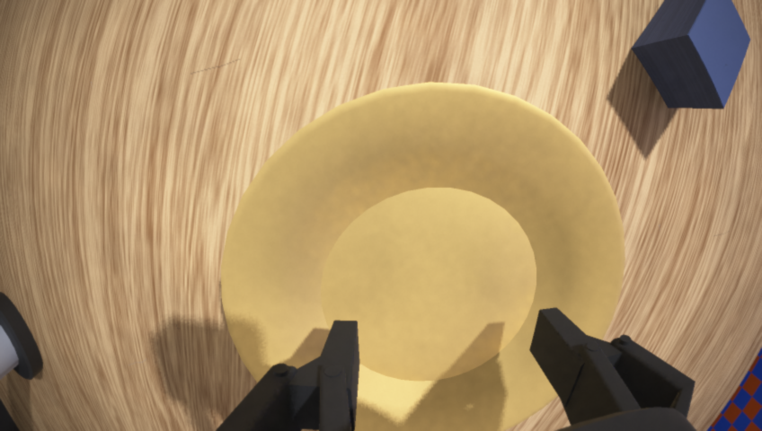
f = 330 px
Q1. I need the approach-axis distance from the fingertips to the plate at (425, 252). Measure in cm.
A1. 2.3 centimeters.

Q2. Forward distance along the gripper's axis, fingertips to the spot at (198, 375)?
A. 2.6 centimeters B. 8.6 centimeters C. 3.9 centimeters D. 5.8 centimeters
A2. A. 2.6 centimeters

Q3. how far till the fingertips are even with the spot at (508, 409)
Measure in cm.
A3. 0.8 centimeters.

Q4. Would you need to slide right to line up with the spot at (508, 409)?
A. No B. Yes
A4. B. Yes

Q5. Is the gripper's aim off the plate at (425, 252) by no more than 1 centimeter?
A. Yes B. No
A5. B. No

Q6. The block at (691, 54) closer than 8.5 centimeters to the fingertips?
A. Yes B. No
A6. B. No

